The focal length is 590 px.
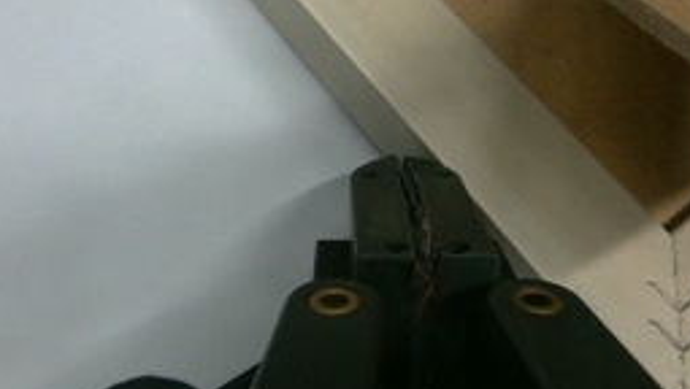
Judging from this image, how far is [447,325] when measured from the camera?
79 mm

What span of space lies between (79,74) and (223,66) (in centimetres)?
3.1

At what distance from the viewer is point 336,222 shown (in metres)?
0.12

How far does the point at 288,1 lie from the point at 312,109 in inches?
0.95

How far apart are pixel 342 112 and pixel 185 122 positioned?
0.04 meters

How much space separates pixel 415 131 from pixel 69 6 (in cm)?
8.7

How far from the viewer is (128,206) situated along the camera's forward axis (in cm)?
11.6

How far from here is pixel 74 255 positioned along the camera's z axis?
0.11 m

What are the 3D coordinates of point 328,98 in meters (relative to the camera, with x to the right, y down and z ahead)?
(-0.003, -0.019, 0.116)

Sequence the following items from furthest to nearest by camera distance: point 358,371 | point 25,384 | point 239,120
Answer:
point 239,120
point 25,384
point 358,371

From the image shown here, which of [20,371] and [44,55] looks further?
[44,55]

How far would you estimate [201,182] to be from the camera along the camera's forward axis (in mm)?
119

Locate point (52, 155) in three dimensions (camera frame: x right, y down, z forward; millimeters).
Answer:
(-60, -8, 119)

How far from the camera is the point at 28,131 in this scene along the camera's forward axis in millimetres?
121

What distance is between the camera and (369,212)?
8.9 centimetres

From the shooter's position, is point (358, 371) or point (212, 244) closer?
point (358, 371)

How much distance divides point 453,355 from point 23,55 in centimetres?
11.1

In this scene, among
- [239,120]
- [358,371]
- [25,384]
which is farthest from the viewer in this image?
[239,120]

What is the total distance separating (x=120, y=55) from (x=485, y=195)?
84mm

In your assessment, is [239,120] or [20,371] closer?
[20,371]

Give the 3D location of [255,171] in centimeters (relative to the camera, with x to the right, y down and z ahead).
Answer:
(-1.8, -0.5, 12.0)

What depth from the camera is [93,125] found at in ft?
0.40

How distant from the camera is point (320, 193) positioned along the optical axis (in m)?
0.12
